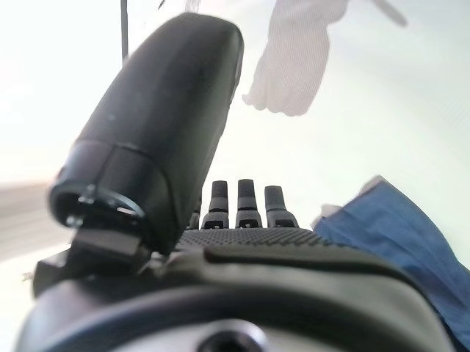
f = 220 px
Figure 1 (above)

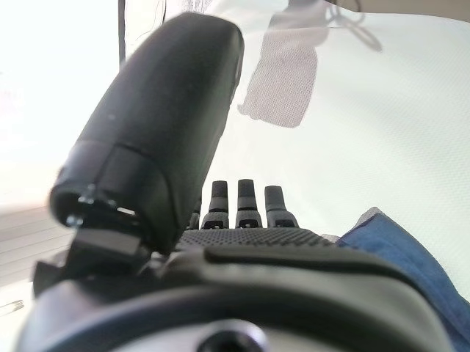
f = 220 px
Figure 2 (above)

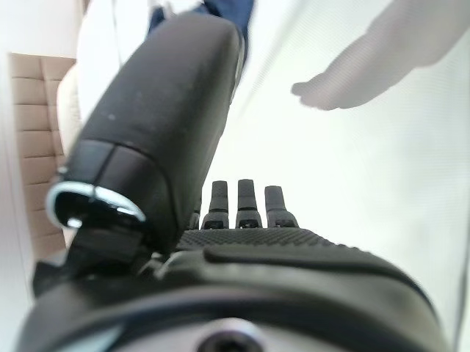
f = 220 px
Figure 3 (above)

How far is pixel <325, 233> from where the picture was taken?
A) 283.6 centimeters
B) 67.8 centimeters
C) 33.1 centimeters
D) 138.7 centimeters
C)
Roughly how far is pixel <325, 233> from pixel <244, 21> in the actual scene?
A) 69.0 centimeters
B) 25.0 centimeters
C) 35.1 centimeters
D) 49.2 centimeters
C)
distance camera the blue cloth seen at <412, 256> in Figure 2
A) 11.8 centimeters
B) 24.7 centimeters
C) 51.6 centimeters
B)
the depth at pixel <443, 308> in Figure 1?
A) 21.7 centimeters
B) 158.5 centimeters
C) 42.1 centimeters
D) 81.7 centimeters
A)
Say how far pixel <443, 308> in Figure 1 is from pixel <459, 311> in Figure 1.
1.2 centimeters.
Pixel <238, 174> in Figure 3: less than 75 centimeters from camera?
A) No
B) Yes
B)
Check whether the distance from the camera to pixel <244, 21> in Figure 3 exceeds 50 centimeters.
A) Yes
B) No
B)
